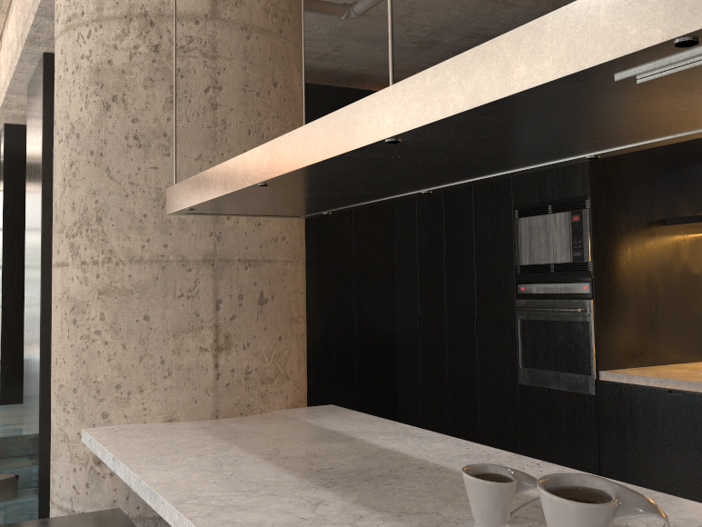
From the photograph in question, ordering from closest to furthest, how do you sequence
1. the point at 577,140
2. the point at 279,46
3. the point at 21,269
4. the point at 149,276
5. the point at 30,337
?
1. the point at 577,140
2. the point at 149,276
3. the point at 279,46
4. the point at 30,337
5. the point at 21,269

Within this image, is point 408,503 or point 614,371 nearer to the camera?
point 408,503

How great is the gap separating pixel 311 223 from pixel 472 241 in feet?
4.30

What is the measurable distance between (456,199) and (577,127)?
4.30 meters

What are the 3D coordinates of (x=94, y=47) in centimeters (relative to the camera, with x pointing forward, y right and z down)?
(315, -100, -85)

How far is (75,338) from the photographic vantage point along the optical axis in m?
3.17

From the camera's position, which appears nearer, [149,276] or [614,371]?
[149,276]

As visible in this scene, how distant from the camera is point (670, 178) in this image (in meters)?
4.80

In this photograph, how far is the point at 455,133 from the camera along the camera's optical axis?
1400 millimetres

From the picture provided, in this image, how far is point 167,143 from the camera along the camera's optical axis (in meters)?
3.09

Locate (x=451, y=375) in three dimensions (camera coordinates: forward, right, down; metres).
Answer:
(5.71, 0.71, 0.79)

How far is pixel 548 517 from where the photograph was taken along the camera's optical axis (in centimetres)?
142

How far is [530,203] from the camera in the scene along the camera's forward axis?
494 centimetres

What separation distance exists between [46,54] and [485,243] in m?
3.15

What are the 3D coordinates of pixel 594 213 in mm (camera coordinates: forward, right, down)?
(4505, 1376, -285)

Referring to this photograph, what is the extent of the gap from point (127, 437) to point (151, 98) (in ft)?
4.13

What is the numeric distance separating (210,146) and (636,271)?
2715 mm

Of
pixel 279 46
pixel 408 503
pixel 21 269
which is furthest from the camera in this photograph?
pixel 21 269

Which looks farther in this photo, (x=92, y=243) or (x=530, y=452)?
(x=530, y=452)

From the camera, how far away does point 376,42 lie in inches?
221

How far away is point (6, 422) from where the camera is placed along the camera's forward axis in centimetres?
642

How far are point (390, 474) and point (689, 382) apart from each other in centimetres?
238

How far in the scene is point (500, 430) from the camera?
17.1 feet
